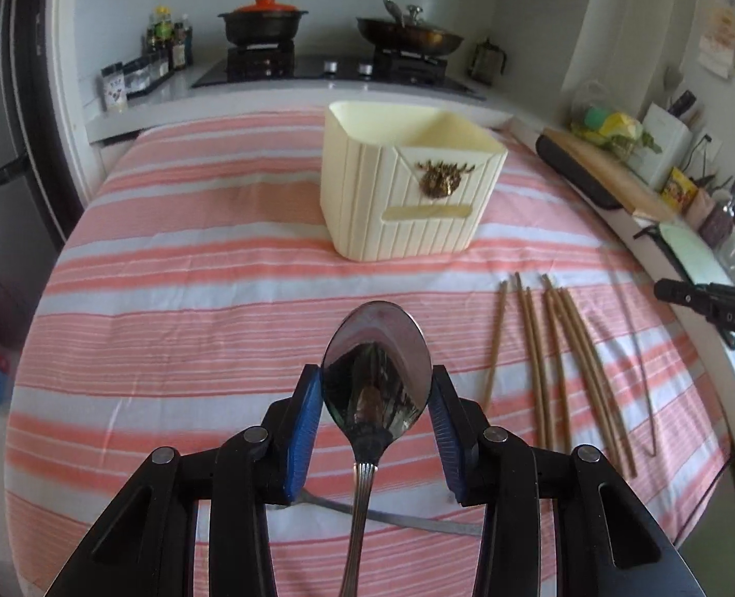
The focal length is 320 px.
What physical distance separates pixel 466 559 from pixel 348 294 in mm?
237

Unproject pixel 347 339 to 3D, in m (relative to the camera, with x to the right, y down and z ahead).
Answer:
(-0.007, 0.015, 0.117)

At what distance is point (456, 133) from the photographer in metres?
0.327

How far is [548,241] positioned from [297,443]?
434 mm

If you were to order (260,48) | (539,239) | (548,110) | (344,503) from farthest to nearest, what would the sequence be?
(548,110) → (260,48) → (539,239) → (344,503)

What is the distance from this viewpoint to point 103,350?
0.677 feet

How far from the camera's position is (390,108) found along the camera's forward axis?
31.3cm

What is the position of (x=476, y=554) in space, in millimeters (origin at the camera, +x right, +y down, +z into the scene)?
(73, 175, 156)

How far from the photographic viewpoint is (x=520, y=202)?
44.3cm

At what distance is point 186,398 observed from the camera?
0.202m

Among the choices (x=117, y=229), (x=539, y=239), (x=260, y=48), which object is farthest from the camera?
(x=260, y=48)

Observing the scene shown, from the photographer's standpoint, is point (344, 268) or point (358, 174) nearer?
point (358, 174)

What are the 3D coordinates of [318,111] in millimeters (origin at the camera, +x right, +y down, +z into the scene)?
(-103, -384, 573)

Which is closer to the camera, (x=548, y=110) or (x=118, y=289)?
(x=118, y=289)

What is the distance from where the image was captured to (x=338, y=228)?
0.301 m

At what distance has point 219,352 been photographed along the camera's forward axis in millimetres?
230

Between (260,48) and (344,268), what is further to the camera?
(260,48)

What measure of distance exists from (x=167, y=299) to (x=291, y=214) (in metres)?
0.165

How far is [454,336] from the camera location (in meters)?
0.273

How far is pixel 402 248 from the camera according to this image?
1.036 ft

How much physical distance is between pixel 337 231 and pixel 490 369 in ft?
0.626

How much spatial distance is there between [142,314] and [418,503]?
272 millimetres

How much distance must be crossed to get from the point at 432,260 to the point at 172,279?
26.6 centimetres
